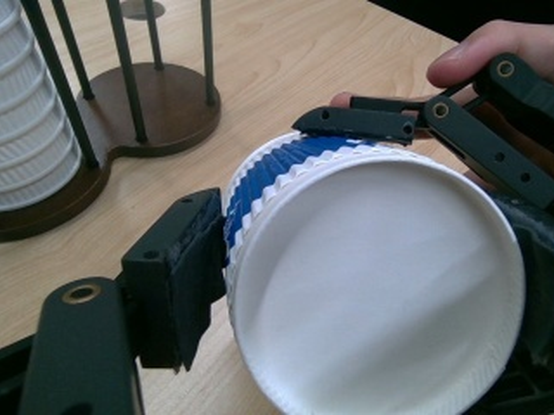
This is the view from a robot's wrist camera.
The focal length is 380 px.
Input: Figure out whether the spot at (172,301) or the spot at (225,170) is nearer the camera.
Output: the spot at (172,301)
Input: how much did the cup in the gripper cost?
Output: can't tell from the photo
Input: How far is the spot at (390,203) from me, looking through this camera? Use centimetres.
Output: around 7.4 cm
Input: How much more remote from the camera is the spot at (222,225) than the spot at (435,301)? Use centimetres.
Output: around 2.0 cm
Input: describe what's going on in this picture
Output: a dark gripper is holding a white and blue ridged cup, with its round white end facing the camera. a person's fingers are visible behind the gripper on the right. behind it on a light wood table is a dark brown wooden stand with upright rods and a stack of white ridged cups.
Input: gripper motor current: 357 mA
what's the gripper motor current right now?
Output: 357 mA
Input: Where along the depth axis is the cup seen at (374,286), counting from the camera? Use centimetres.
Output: around 7.7 cm
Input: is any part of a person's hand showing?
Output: yes, some fingers on the right
